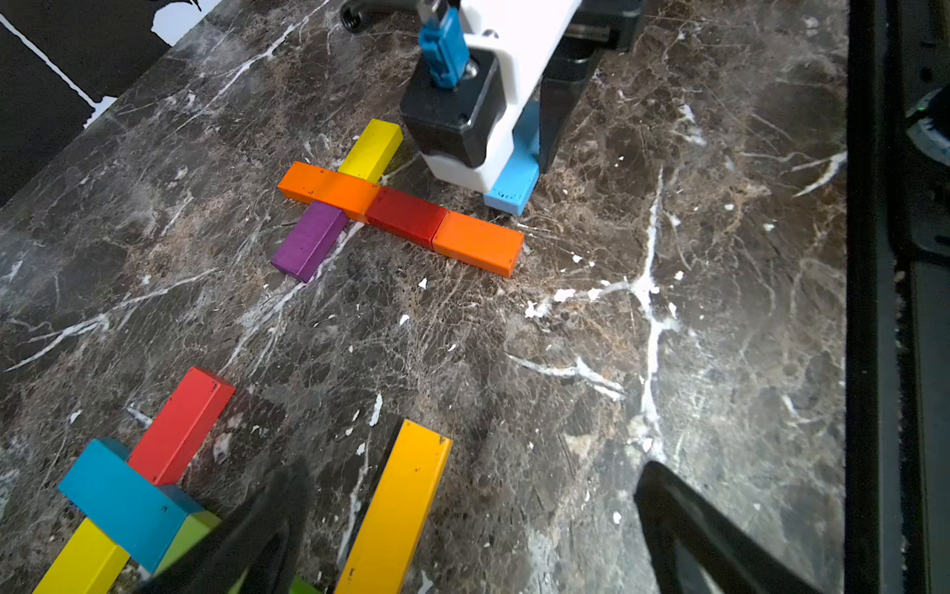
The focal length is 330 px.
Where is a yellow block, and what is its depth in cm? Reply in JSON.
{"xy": [369, 149], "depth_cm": 28.5}
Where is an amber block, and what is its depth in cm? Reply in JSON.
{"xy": [397, 508], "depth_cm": 17.6}
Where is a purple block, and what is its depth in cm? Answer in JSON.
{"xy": [308, 238], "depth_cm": 25.5}
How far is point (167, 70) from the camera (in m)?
0.40
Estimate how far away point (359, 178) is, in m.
0.27
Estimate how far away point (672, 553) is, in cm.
8.1
